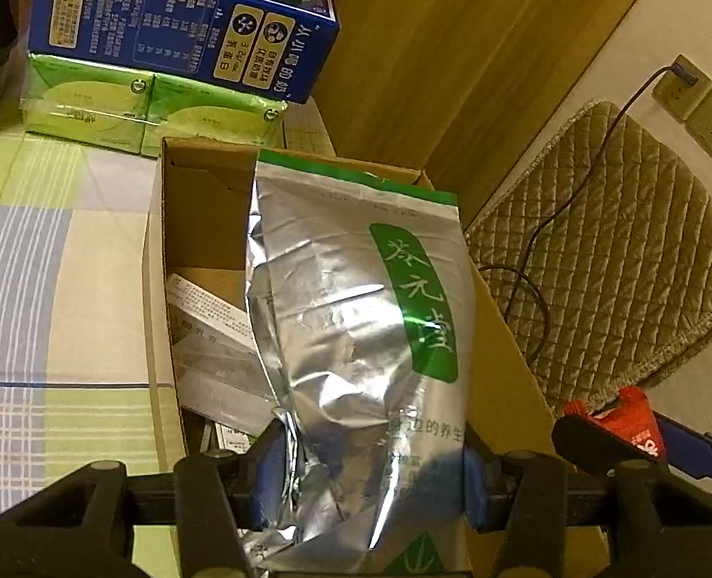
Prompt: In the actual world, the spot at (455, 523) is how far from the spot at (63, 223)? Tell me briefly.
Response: Just about 0.408m.

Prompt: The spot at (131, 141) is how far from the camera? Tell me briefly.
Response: It's roughly 0.468m from the lens.

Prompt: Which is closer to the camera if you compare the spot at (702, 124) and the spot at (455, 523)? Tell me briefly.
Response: That would be the spot at (455, 523).

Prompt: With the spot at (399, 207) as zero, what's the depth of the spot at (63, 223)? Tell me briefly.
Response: The gap is 0.226m.

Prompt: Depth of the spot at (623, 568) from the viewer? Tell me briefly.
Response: Roughly 0.056m from the viewpoint.

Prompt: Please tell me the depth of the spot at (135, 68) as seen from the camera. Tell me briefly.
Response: Roughly 0.415m.

